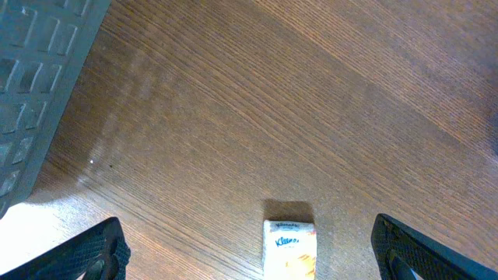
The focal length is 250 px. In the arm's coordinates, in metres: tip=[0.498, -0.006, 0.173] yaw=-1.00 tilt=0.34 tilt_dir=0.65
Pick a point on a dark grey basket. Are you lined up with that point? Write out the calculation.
Dark grey basket: at (49, 27)
Where the gripper would land: (253, 151)
Error right in the picture: about -0.158 m
Error up in the picture: about 0.107 m
Picture right, in the arm's axes = (cos(yaw), sin(yaw)) = (cos(-1.00), sin(-1.00)) = (0.540, -0.841)
Picture up, in the arm's axes = (-sin(yaw), cos(yaw)) = (0.841, 0.540)
Move = error right * picture right + error up * picture up = -0.158 * (0.540, -0.841) + 0.107 * (0.841, 0.540) = (0.005, 0.191) m
Goal = tip + move = (0.498, -0.006) + (0.005, 0.191) = (0.503, 0.185) m
Distance to move = sqrt(0.005^2 + 0.191^2) = 0.191 m
Lined up (within 0.02 m)? 0.191 >= 0.02, so no
